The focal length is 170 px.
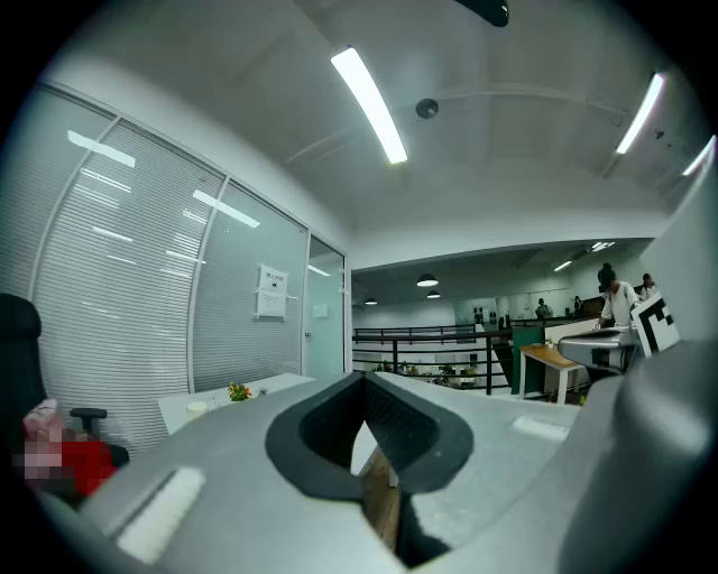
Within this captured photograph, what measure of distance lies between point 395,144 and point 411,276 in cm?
521.2

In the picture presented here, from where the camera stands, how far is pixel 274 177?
4.935 feet

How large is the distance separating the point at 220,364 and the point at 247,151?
1.904 metres

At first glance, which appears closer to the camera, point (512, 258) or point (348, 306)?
point (348, 306)

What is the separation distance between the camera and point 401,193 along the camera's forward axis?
8.922ft

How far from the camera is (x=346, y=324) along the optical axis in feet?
8.410

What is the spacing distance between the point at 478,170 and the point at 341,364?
12.626ft

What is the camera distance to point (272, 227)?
1.504m

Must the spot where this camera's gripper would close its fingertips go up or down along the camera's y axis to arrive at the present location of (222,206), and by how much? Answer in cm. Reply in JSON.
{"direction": "up", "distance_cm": 71.8}

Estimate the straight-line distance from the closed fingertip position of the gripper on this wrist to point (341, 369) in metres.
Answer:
2.607

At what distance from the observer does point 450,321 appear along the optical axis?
6.098 m

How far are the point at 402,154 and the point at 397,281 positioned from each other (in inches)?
206.53

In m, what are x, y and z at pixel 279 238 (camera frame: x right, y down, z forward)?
(-0.826, -0.526, 1.589)

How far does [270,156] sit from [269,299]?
5.139 ft

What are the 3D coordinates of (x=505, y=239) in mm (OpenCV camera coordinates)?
(2003, -703, 1888)

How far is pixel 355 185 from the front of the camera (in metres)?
2.660

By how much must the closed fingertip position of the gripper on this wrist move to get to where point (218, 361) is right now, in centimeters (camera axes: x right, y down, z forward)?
(-104.2, 46.8, 84.7)

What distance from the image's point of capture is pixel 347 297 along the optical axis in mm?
2680

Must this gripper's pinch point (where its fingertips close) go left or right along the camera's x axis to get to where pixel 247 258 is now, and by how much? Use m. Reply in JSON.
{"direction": "left", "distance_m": 0.968}

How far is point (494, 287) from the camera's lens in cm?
546.6

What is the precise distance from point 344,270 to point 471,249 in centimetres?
194.3

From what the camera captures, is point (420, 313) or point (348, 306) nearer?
point (348, 306)

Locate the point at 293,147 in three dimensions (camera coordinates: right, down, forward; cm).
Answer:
(-83.0, -174.8, 163.3)

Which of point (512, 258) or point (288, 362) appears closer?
point (288, 362)

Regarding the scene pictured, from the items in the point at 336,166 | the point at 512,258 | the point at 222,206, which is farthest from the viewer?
the point at 512,258

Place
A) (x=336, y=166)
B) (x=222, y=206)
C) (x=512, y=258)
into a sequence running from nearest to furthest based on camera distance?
(x=222, y=206), (x=336, y=166), (x=512, y=258)

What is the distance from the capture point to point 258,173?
1332 millimetres
